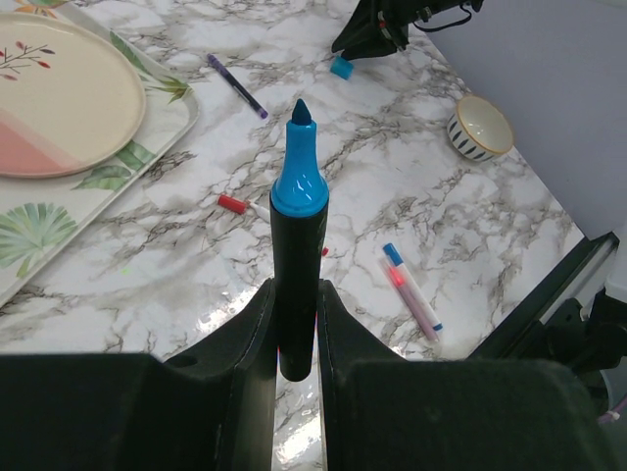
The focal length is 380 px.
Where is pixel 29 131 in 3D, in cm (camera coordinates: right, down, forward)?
(-27.7, -10.4, 36.7)

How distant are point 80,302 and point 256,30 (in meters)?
0.45

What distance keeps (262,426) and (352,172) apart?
465mm

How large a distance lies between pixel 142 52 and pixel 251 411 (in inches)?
19.52

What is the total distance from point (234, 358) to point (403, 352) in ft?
1.32

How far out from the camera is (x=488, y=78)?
2.437ft

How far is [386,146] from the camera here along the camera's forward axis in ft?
1.89

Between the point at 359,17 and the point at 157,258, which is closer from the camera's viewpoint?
the point at 157,258

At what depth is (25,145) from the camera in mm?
359

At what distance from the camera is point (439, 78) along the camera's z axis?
0.70 meters

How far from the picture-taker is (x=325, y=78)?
58.7 centimetres

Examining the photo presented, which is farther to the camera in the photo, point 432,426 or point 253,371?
point 253,371

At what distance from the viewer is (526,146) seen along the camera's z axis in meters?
0.74

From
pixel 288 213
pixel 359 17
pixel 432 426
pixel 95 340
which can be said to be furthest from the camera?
pixel 359 17

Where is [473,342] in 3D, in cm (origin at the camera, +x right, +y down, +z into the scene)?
(20.1, 13.1, 48.8)

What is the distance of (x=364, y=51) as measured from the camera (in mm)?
580

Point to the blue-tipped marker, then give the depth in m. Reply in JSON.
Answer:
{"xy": [296, 226], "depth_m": 0.104}

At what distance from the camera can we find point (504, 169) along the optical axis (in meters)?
0.67
